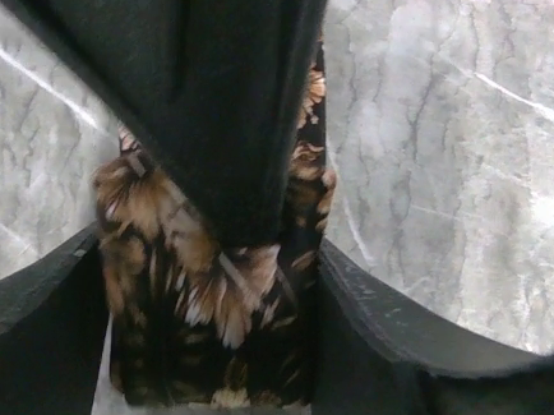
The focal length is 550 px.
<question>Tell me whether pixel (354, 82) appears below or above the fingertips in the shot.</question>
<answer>above</answer>
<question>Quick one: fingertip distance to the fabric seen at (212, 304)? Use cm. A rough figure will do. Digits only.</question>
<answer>4</answer>
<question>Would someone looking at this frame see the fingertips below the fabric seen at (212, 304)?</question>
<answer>no</answer>
